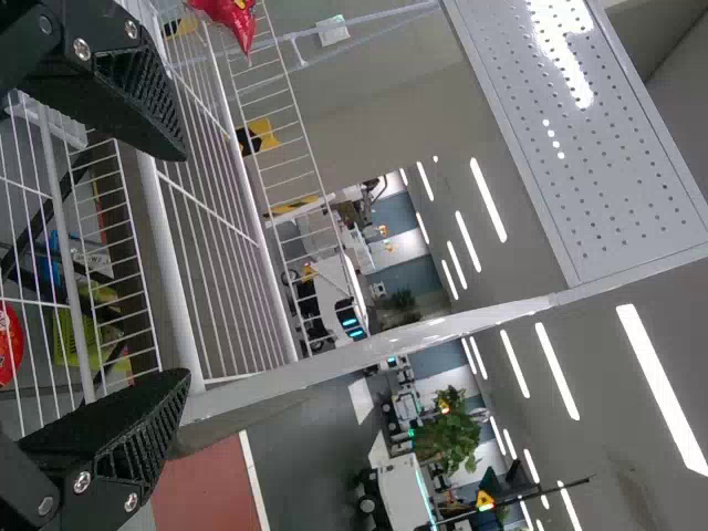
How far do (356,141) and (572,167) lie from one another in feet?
5.091

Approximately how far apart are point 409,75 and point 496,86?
123.2 cm

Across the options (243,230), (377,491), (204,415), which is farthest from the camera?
(377,491)

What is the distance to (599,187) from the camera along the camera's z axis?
533 millimetres

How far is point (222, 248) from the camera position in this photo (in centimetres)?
43.5

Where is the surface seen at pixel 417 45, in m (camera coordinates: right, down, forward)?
(0.233, -0.865, 1.723)

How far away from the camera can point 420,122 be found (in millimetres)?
2015

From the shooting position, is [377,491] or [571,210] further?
[377,491]

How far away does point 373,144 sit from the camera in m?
2.084

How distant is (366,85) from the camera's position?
67.50 inches

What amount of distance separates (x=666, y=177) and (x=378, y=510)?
4.557m

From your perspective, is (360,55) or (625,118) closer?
(625,118)

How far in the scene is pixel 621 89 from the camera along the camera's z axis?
557mm

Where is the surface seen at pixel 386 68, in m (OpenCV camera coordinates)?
(0.109, -0.774, 1.720)

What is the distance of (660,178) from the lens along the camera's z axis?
52.9 centimetres

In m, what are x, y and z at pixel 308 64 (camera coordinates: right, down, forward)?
(-0.192, -0.752, 1.643)

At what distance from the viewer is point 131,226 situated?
59.9cm

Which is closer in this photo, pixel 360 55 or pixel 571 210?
pixel 571 210

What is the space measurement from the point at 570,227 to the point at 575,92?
0.604 ft

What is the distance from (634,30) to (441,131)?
2.919 feet

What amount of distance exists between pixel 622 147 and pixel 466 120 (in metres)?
1.689

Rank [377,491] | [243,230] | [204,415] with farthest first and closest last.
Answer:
[377,491]
[243,230]
[204,415]

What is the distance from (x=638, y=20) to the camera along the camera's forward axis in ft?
5.816
